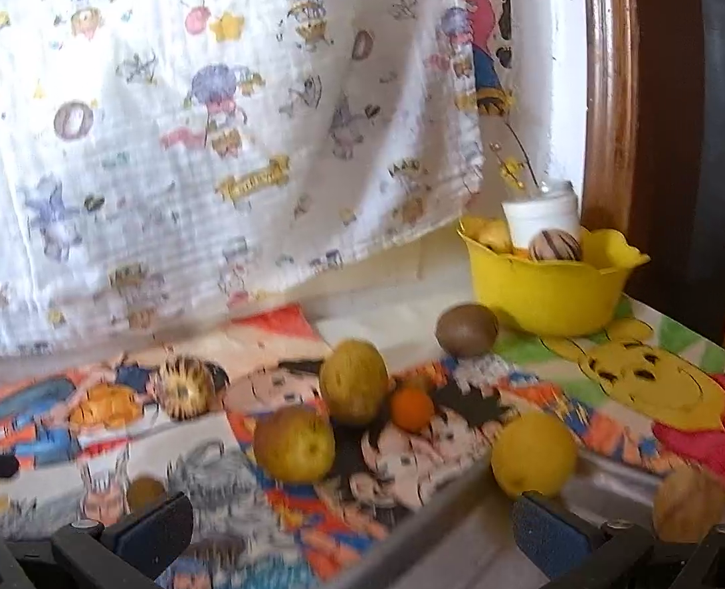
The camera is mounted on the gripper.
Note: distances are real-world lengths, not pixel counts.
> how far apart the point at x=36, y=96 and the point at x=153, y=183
136 mm
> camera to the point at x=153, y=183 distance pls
393 mm
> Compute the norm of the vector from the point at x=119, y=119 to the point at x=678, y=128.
692 mm
